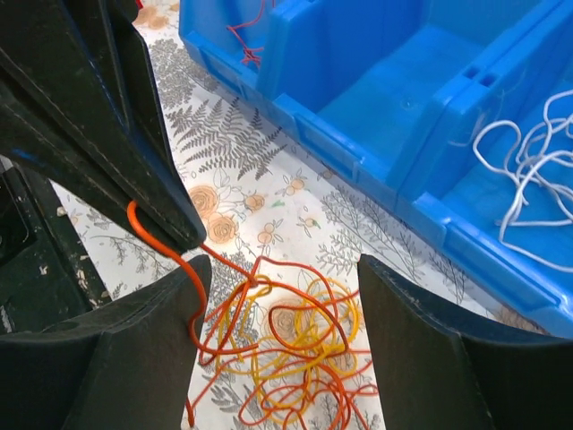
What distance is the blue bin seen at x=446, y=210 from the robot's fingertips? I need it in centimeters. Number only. 14.1
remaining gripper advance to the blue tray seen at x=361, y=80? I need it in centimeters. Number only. 27.3
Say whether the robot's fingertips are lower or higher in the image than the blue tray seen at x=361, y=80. lower
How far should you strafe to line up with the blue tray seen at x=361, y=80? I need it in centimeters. right: 8.0
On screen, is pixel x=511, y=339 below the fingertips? yes
